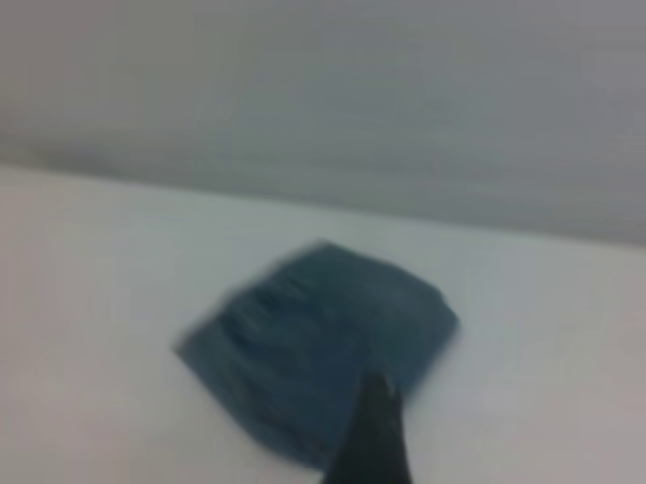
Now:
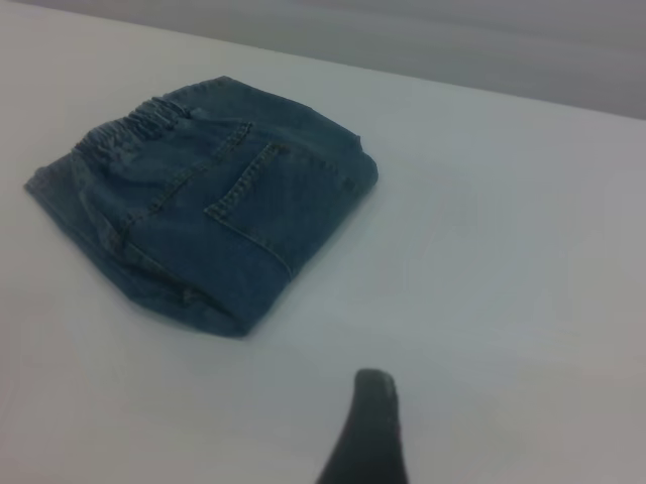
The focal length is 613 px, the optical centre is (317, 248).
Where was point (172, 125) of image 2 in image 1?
[289, 296]
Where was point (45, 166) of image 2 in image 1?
[191, 333]
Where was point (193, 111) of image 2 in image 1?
[304, 280]
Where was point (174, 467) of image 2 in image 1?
out of view
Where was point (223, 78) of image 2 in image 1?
[328, 246]
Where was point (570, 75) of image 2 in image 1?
[631, 220]
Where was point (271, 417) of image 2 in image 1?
out of view
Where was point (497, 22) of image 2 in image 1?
[557, 181]
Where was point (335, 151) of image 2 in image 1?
[422, 308]
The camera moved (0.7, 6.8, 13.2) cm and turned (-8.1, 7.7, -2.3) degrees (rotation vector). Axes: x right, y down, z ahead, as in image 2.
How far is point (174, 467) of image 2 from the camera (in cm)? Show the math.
Match in image 1: out of view, so can't triangulate
Estimated depth ≈ 42.8 cm
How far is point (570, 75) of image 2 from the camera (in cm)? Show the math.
Match in image 1: (631, 220)
Lens distortion: small
Without the rotation = (631, 220) rotated by (8.1, -7.7, 2.3) degrees = (539, 147)
Shift in y = 147 - 75 = 72 px
Pixels from centre = 147 - 248 = -101 px
Depth = (focal length · move down - pixels from centre · move ahead) / shift = (613 · 6.8 - (-101) · 13.2) / 72 = (4168.4 - (-1333.2)) / 72 = 5501.6 / 72 = 76.4 cm
